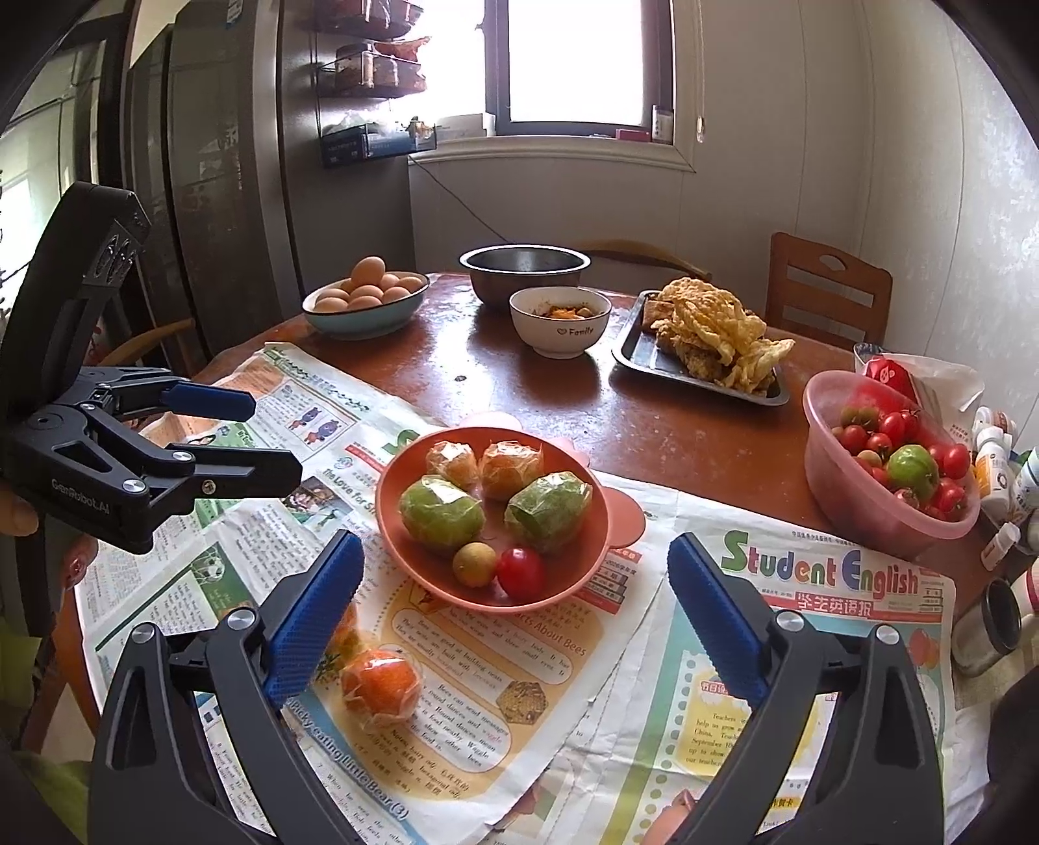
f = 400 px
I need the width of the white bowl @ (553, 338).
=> About 4.0 in.
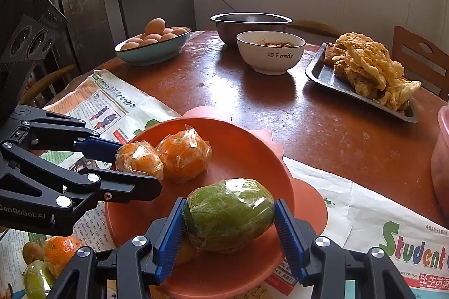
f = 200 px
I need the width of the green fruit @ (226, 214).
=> About 2.0 in.
